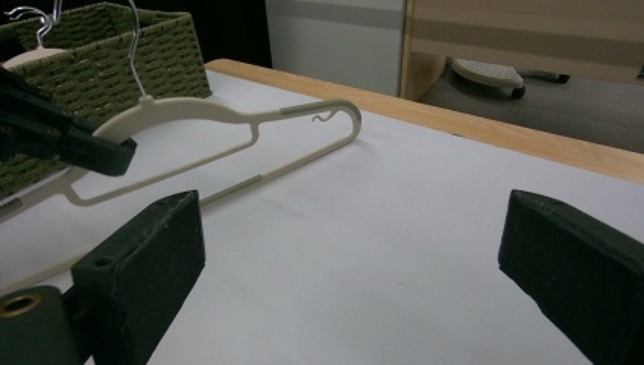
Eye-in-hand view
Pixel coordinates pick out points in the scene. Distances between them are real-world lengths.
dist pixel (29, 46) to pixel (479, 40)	135 centimeters
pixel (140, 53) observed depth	43 centimeters
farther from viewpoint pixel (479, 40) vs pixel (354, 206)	pixel (479, 40)
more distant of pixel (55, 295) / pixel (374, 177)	pixel (374, 177)
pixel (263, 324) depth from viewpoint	23 centimeters
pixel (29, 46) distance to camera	53 centimeters
